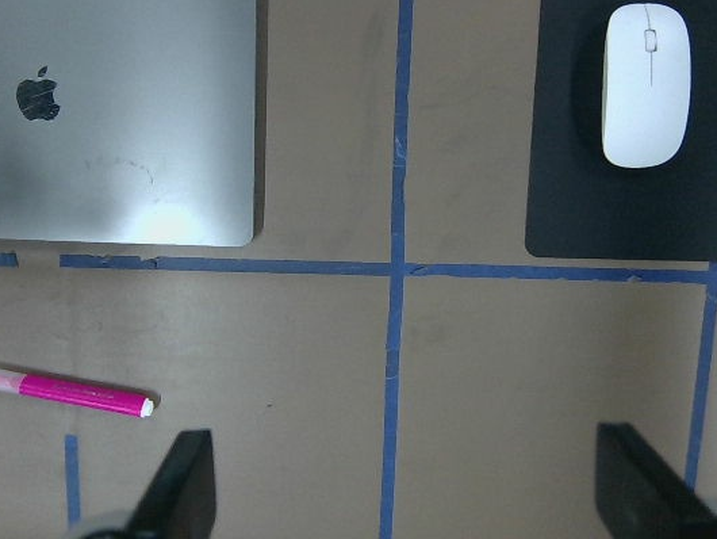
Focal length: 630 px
Whats the length of the mouse
1. 234 millimetres 2. 110 millimetres 3. 24 millimetres 4. 52 millimetres

2

How wide is the mouse, for grasping purposes?
1. 59 millimetres 2. 24 millimetres 3. 37 millimetres

1

the depth at the mouse?
1. 205 millimetres 2. 420 millimetres

2

